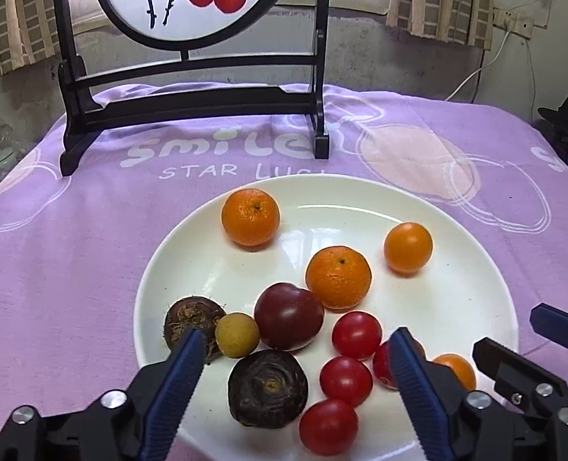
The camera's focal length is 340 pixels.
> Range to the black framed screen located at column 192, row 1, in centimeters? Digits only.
32.0
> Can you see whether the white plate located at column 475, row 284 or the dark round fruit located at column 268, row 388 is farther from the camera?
white plate
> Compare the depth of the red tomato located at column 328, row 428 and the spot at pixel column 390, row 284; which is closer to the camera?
red tomato located at column 328, row 428
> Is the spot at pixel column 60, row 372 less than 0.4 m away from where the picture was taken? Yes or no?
Yes
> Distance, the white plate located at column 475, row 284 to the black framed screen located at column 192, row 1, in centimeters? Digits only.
41.7
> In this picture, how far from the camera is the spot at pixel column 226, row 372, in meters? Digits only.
0.188
